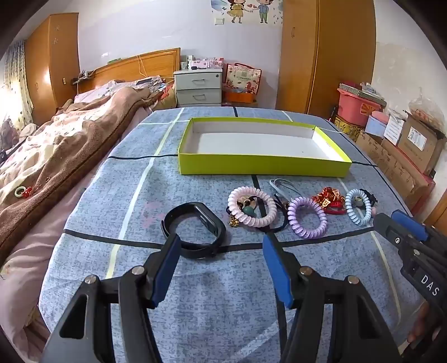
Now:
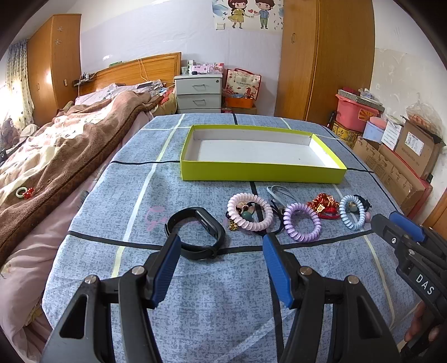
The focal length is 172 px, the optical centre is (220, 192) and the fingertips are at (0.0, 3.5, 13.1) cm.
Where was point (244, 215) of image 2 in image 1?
[245, 210]
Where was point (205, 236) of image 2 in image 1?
[204, 232]
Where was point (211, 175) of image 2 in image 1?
[211, 168]
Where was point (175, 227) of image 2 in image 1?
[173, 224]
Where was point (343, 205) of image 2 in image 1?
[349, 199]
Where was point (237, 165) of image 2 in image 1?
[238, 157]
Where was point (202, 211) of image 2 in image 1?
[202, 207]
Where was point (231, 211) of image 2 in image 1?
[232, 206]
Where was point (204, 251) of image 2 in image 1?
[203, 249]
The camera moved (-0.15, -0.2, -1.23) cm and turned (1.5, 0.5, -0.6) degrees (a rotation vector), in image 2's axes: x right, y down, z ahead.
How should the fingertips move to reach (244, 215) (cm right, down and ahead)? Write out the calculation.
Same point in image 1: (245, 210)
Lens distortion: small
Corrected for the turn = (245, 210) rotated by (-1.5, -0.5, 0.6) degrees = (243, 215)
Parallax in x = 243 − 244 = -1 px, too small to triangulate
Estimated depth ≈ 19.1 cm
Right of the camera = (x − centre x) × depth ÷ focal length = (244 − 220) × 19.1 ÷ 172 = 2.7 cm
Down from the camera = (y − centre y) × depth ÷ focal length = (215 − 192) × 19.1 ÷ 172 = 2.6 cm
From the fingertips = (right, down, depth) − fingertips = (2.7, 2.6, 19.1) − (0.0, 3.5, 13.1) = (2.7, -0.9, 6.0) cm
Between the fingers? no
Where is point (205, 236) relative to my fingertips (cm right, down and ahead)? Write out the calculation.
Same point in image 1: (204, 232)
Lens distortion: small
Corrected for the turn = (204, 232) rotated by (-1.5, -0.5, 0.6) degrees = (202, 237)
Parallax in x = 202 − 205 = -3 px, too small to triangulate
Estimated depth ≈ 18.1 cm
Right of the camera ≈ -1.7 cm
Down from the camera ≈ 4.8 cm
From the fingertips = (right, down, depth) − fingertips = (-1.7, 4.8, 18.1) − (0.0, 3.5, 13.1) = (-1.7, 1.3, 5.0) cm
Between the fingers? no
